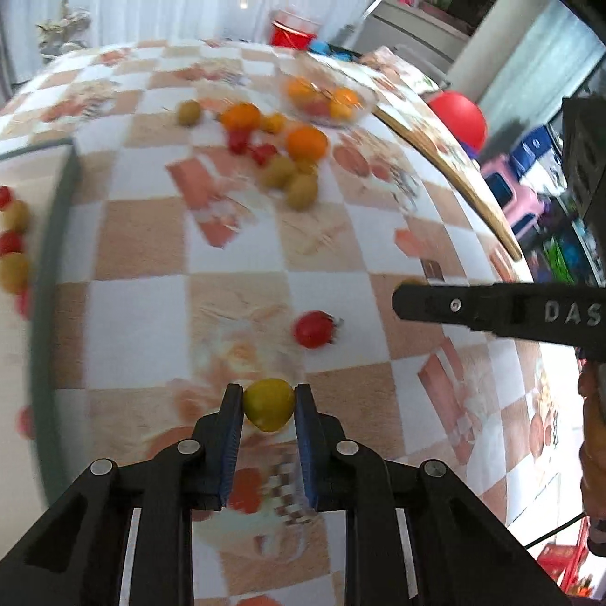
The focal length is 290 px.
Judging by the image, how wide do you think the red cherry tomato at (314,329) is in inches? That'd be about 1.0 inches.
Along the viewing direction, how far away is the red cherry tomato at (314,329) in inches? Its depth is about 6.2 inches.
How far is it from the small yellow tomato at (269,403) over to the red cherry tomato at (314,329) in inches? It's about 2.4 inches.
